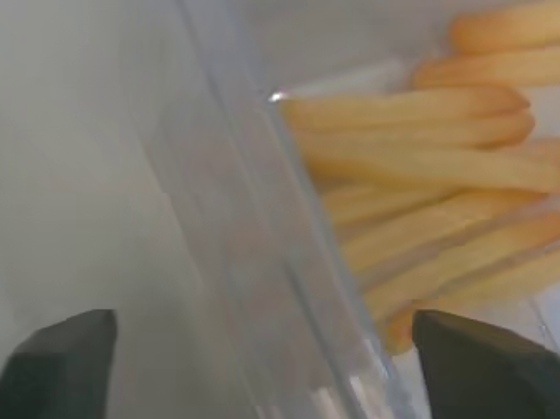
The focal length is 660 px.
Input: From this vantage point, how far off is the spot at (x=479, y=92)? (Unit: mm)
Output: Approx. 164 mm
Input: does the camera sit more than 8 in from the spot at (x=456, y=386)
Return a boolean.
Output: False
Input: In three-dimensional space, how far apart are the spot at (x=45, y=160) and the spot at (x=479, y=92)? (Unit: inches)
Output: Approx. 4.0 in
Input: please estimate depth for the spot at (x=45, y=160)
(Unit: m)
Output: Approx. 0.143 m
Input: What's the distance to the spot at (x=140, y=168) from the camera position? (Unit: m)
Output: Approx. 0.144 m
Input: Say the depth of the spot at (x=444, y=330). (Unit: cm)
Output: Approx. 9.3 cm
